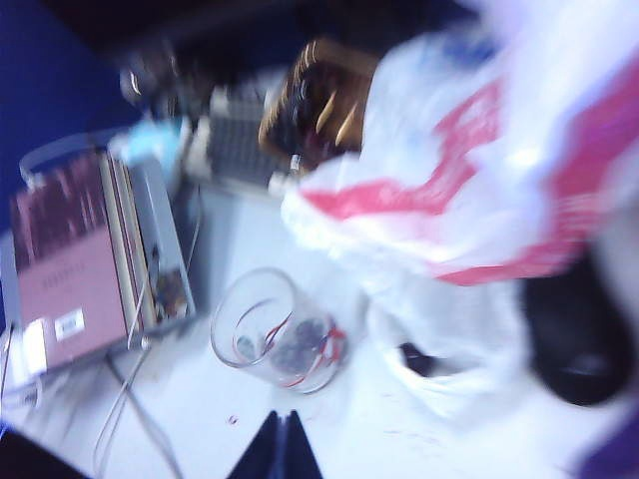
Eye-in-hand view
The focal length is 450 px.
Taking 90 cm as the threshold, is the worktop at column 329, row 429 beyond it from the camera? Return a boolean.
false
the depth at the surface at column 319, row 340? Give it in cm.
It's about 35.6 cm away.
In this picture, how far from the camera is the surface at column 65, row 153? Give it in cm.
The depth is 74.0 cm.
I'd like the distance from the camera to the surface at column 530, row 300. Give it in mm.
About 294 mm from the camera.
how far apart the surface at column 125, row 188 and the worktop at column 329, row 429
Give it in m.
About 0.337 m, straight-line.
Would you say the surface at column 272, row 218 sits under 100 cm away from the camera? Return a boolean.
true
